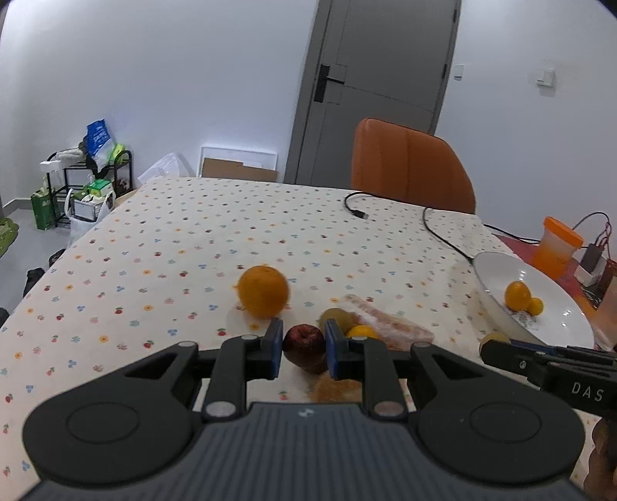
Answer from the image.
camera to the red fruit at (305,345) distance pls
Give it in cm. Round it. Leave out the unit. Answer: 12
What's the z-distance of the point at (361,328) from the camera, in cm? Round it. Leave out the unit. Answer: 20
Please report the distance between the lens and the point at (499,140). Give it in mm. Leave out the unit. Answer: 1048
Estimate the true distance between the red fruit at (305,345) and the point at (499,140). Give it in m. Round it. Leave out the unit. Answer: 1.43
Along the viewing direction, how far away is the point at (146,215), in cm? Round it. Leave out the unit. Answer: 33
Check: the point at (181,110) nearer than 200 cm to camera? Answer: yes
